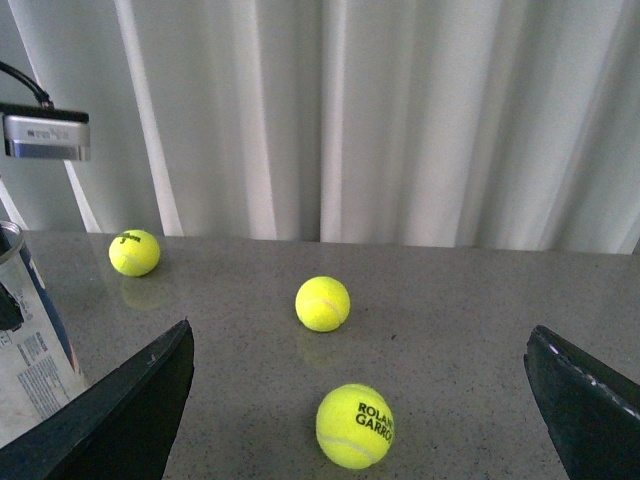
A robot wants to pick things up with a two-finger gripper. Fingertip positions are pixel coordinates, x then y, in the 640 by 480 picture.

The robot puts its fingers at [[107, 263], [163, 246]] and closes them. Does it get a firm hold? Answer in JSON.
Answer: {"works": true}

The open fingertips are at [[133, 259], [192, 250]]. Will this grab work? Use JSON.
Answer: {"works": false, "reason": "finger_hits_object"}

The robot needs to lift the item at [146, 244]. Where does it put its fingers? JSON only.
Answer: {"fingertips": [[104, 257], [164, 250]]}

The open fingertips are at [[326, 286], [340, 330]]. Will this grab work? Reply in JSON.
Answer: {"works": true}

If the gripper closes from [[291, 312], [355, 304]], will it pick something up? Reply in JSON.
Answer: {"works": true}

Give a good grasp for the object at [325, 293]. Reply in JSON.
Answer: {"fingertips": [[292, 310], [353, 304]]}

